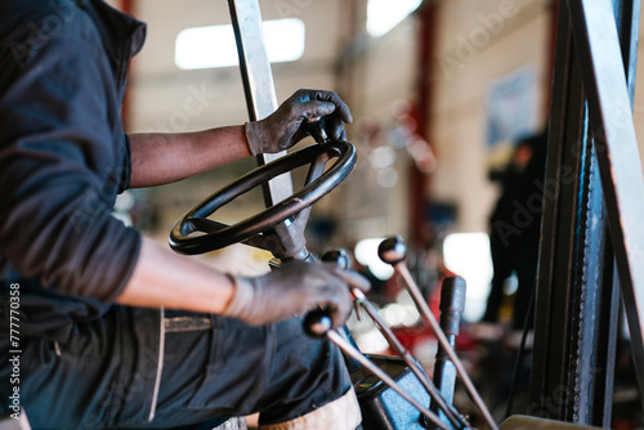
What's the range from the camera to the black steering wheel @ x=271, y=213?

It's 156.8 cm away.

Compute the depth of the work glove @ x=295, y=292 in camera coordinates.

137.6 cm, roughly.

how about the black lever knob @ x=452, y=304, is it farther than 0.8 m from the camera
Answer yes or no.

yes

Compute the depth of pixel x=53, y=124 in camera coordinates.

About 129.4 cm.

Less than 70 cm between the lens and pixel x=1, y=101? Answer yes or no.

no

